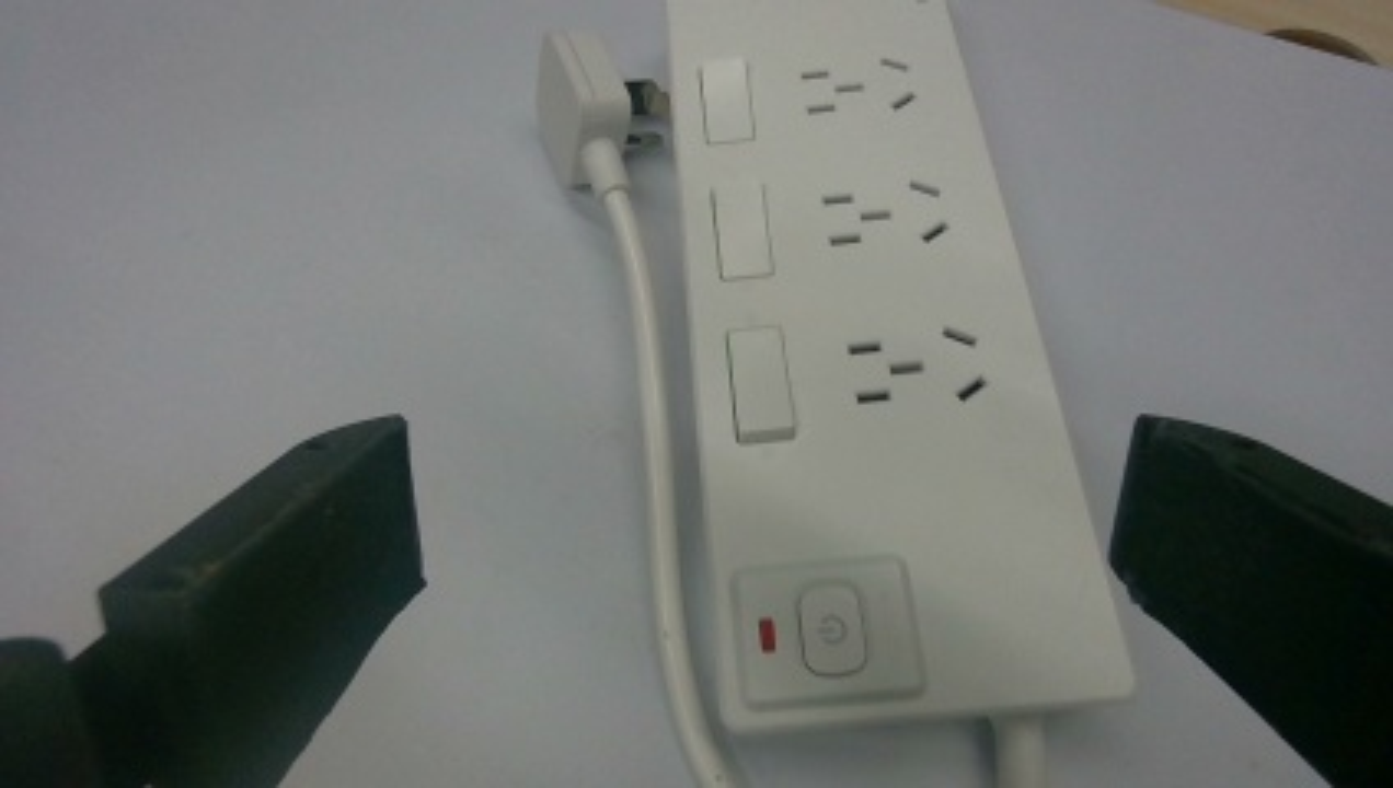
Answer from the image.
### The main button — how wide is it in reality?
13 millimeters

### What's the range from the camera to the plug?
198 millimeters

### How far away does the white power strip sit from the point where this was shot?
169 millimeters

